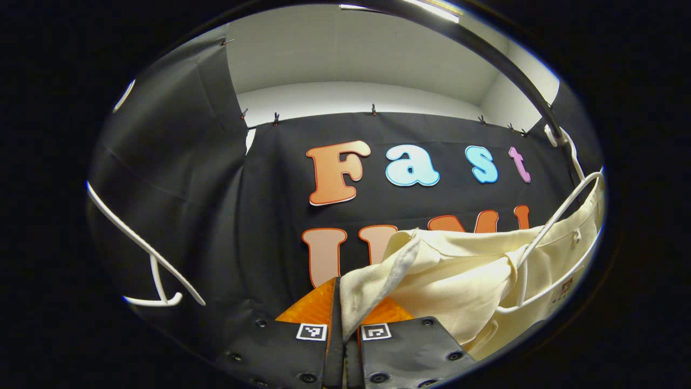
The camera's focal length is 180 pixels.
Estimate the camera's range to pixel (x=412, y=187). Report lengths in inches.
The camera is 25.5 in from pixel (x=412, y=187).
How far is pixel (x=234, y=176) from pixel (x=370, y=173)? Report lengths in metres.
Straight line: 0.650 m.
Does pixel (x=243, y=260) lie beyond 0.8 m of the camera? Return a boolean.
False
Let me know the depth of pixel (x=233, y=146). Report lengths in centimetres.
Approximately 70.9 cm.
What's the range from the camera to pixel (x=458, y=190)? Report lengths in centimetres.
Around 60.5 cm.
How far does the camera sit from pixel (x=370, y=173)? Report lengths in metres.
Depth: 0.708 m.
